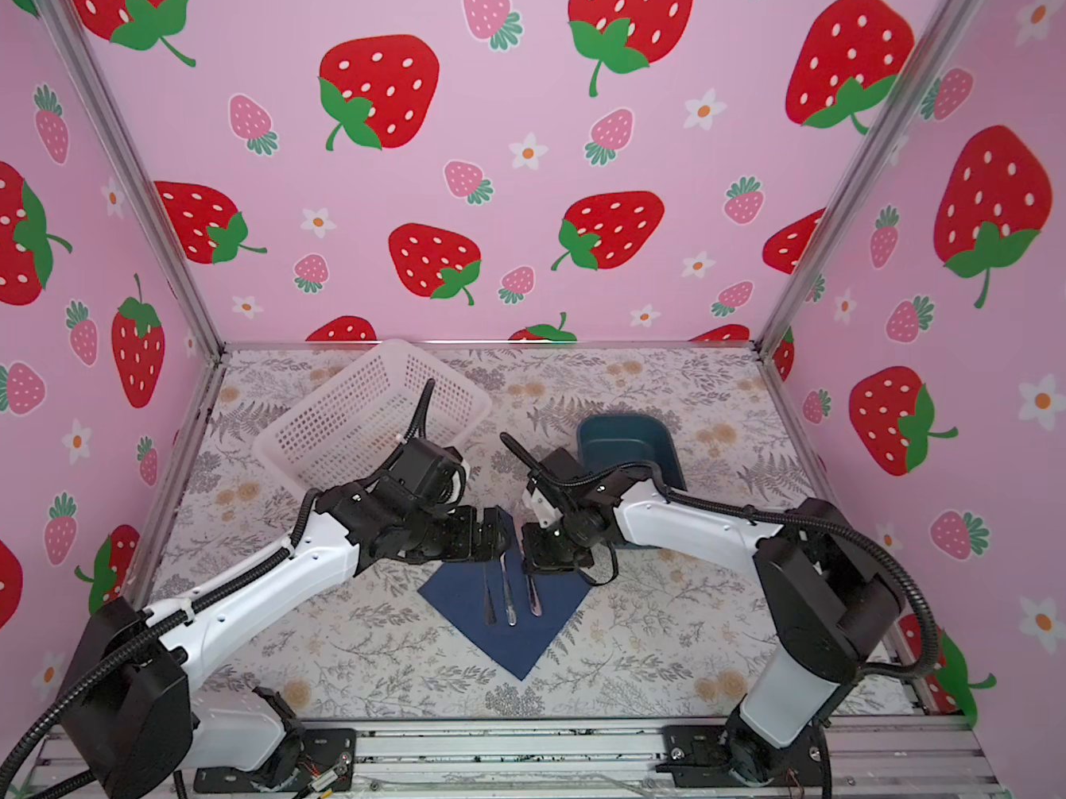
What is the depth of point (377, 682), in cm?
82.0
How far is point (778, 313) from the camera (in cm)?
120.9
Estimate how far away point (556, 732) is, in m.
0.784
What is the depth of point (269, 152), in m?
0.959
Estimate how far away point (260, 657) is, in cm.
84.5
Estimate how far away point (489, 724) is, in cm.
78.4
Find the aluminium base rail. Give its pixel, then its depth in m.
(554, 783), 0.742 m
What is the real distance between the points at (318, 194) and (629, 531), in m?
0.765
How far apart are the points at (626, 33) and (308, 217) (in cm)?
59.0
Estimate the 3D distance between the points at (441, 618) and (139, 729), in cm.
52.0
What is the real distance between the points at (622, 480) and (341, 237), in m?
0.701
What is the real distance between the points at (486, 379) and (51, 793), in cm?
90.5
